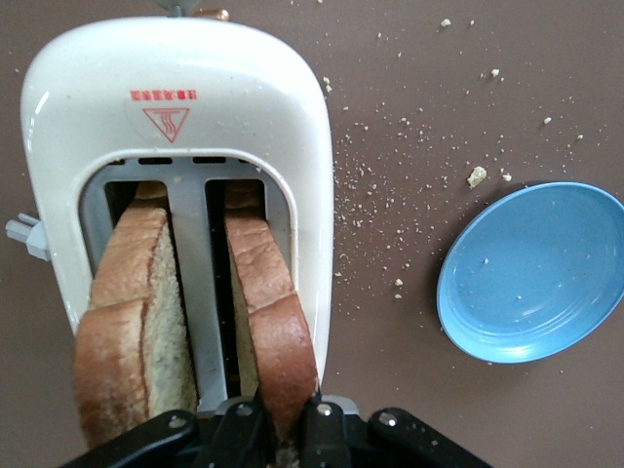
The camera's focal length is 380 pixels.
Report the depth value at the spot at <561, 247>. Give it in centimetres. Roughly 37.0 centimetres from the viewpoint.
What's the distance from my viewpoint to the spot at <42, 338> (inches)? Depth: 14.0 inches.
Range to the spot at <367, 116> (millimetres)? Looks like 308 millimetres.
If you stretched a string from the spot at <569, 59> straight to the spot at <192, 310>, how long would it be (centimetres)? I get 34.7 centimetres.
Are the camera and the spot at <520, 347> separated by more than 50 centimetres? No.
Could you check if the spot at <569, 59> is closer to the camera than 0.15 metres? No.
